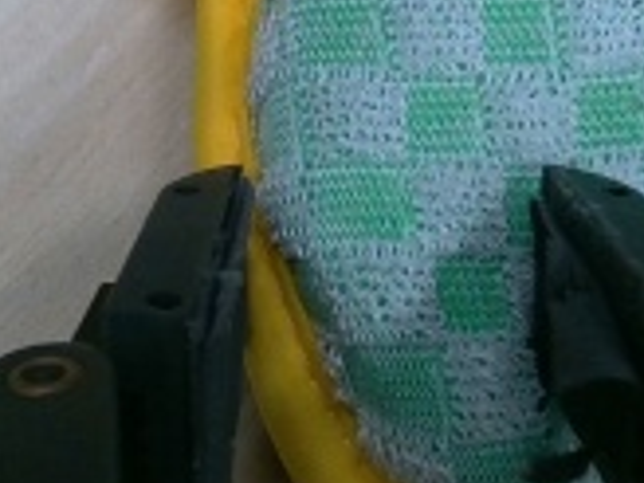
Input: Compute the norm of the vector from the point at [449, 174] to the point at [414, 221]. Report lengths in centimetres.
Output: It's about 0.7 cm.
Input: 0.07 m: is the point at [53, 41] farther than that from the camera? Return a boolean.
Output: True
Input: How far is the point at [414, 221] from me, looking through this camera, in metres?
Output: The point at [414, 221] sits about 0.098 m away.
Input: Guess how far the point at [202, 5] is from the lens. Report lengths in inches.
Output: 4.5 in.
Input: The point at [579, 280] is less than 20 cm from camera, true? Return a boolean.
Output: True
